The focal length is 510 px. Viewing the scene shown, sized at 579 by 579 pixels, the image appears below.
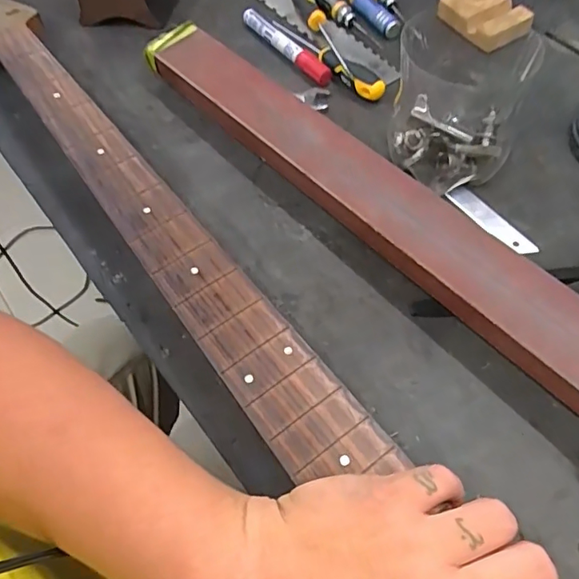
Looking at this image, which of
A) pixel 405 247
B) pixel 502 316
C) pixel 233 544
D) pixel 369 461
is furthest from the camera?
pixel 405 247

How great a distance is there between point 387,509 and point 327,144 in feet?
0.862

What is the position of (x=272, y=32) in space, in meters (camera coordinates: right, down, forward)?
(-0.016, -0.251, 0.496)

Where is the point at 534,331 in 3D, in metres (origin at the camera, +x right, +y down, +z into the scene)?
(0.143, 0.024, 0.291)

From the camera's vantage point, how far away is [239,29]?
0.534 metres

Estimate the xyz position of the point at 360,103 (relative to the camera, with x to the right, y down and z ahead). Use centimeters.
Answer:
(6.5, -17.0, 46.2)

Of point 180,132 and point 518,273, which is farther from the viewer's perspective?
point 180,132

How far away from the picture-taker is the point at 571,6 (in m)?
0.513

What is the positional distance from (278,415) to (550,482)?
6.41 inches

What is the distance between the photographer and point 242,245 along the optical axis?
389mm

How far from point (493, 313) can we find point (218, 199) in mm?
231

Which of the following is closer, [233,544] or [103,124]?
[233,544]

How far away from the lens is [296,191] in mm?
407

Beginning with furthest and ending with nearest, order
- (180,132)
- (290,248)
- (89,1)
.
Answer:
(89,1), (180,132), (290,248)

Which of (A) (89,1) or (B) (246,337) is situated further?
(A) (89,1)

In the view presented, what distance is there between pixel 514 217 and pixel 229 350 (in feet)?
0.786

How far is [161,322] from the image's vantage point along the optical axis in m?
0.364

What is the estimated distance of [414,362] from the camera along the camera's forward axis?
0.332 metres

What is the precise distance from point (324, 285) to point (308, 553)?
185 mm

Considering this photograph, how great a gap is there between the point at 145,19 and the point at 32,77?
0.159 metres

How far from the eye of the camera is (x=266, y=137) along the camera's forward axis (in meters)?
0.394

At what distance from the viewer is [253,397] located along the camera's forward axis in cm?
29.5

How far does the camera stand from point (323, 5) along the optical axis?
1.703ft
